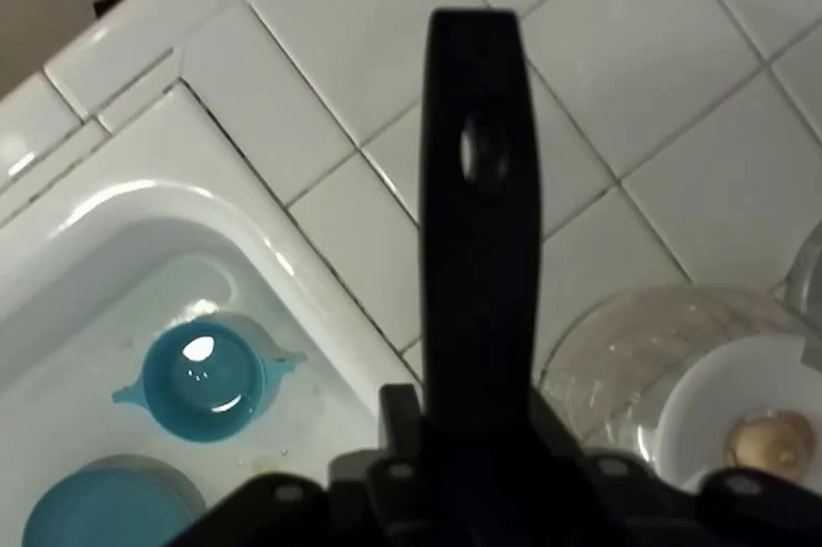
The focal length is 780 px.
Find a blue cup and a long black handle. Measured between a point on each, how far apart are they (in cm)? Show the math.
Blue cup: at (213, 373), depth ≈ 64.1 cm
Long black handle: at (477, 165), depth ≈ 13.5 cm
Offset in the image plane ≈ 13.0 cm
Depth offset = 64.1 - 13.5 = 50.6 cm
Distance = sqrt(offset in the image plane^2 + depth offset^2) = sqrt(13.0^2 + 50.6^2) = 52.2 cm
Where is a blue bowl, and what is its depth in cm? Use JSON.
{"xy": [113, 513], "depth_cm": 67.0}
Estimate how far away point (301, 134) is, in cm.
46.6
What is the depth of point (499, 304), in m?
0.138
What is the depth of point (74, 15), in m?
1.380
